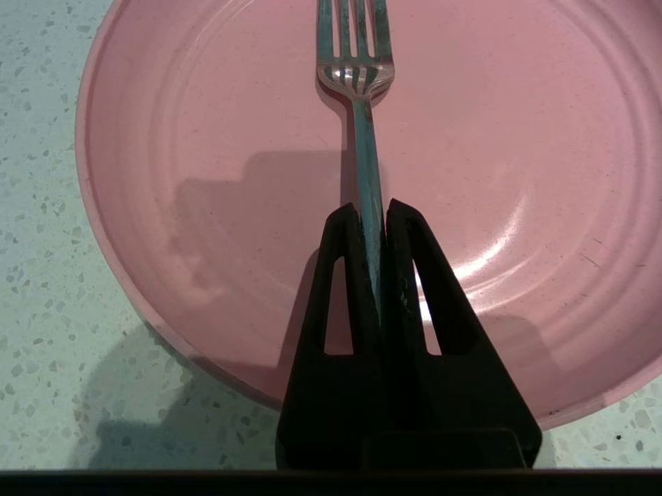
<question>Which sits closer to the camera, the spot at pixel (636, 169) or the spot at pixel (287, 29), in this frame?</question>
<answer>The spot at pixel (636, 169)</answer>
<question>Which sits closer to the camera, the spot at pixel (164, 294) or the pink plate at (543, 171), in this frame?</question>
<answer>The spot at pixel (164, 294)</answer>
<question>the depth at the fork at (363, 124), in millimetres? Roughly is fine. Write numbers in words.</question>
<answer>One hundred forty-six millimetres</answer>
